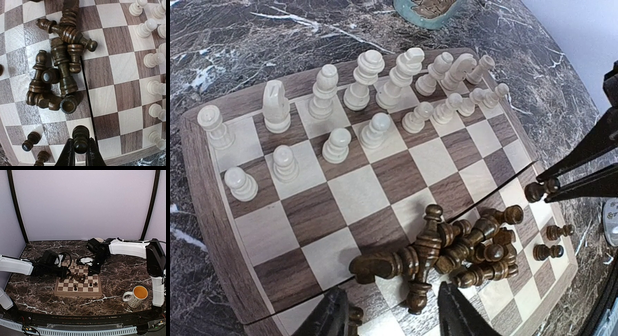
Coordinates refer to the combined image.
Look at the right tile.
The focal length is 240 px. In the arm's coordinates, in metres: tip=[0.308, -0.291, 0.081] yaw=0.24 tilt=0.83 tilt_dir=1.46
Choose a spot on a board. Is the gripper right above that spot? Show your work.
Board: at (198, 175)
Where the gripper would land: (371, 286)
Gap right in the picture ≈ -0.110 m
Gap up in the picture ≈ 0.056 m
Picture right, in the arm's axes = (cos(yaw), sin(yaw)) = (cos(0.24), sin(0.24)) = (0.971, 0.238)
Picture up, in the arm's axes = (-sin(yaw), cos(yaw)) = (-0.238, 0.971)
Move = gap right · picture right + gap up · picture up = -0.110 · (0.971, 0.238) + 0.056 · (-0.238, 0.971) = (-0.120, 0.028) m
Target = tip + move = (0.308, -0.291) + (-0.120, 0.028) = (0.188, -0.263) m
Distance to move = √((-0.120)² + 0.028²) = 0.123 m
Lined up (within 0.02 m)? 0.123 ≥ 0.02, so no
